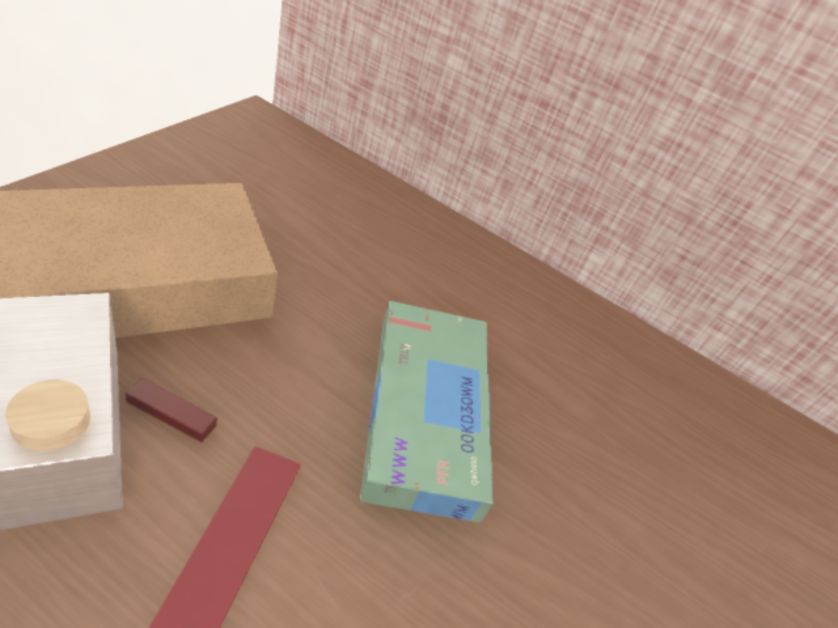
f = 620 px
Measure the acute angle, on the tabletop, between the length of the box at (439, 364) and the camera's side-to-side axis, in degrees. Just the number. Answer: 87
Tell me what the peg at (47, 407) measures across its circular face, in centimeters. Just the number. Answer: 3.7
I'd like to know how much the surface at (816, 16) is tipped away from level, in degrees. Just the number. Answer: 90
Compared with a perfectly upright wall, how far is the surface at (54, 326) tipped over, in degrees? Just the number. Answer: 90
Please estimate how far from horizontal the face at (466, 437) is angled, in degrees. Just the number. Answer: 0
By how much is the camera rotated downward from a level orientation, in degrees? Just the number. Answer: 43
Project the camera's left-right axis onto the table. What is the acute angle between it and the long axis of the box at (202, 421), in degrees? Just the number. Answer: 23
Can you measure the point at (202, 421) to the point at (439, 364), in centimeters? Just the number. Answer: 17.4
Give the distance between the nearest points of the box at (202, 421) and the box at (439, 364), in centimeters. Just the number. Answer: 10.3
